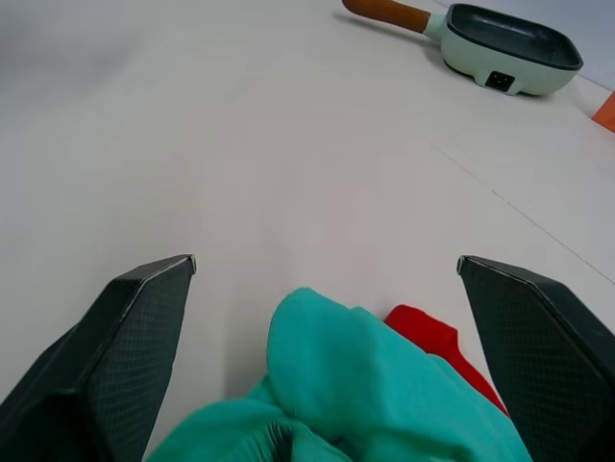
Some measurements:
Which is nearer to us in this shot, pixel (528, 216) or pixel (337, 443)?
Going with pixel (337, 443).
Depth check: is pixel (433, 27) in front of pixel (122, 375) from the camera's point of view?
no
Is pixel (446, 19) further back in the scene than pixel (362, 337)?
yes
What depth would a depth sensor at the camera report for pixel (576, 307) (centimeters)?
Estimated at 6.7 cm.
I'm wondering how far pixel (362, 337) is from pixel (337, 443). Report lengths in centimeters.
Around 3.4 cm.
